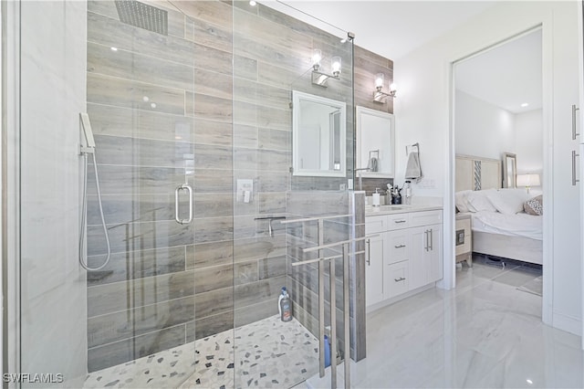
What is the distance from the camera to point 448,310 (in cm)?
203

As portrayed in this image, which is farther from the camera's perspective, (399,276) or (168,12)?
(399,276)

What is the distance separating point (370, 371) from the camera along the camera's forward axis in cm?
136

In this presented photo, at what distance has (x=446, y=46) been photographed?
2.50 metres

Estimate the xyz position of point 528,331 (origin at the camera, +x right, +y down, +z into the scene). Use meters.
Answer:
(1.75, 1.01, 1.71)

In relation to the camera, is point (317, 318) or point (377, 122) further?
point (377, 122)

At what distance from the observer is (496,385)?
1.23 meters

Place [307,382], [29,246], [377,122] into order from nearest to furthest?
[29,246] → [307,382] → [377,122]

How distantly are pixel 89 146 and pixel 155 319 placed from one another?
112 cm

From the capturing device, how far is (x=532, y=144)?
4863 mm

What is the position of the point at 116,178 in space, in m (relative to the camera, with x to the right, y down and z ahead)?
(-1.08, -0.10, 1.43)

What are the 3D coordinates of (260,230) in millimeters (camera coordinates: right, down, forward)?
(-190, 217, 1396)

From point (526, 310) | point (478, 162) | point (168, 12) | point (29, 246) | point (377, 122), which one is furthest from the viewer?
point (478, 162)

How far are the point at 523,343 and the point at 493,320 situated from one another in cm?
29

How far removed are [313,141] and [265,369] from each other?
1531 millimetres

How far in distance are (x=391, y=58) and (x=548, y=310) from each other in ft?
9.73

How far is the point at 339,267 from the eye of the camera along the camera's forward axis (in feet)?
4.63

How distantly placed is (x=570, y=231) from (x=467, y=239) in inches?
54.9

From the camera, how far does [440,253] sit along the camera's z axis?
2484mm

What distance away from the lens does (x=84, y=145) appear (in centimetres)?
130

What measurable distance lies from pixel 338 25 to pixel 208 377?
3.11 m

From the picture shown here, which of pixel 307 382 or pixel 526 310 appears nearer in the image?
pixel 307 382

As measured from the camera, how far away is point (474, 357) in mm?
1454
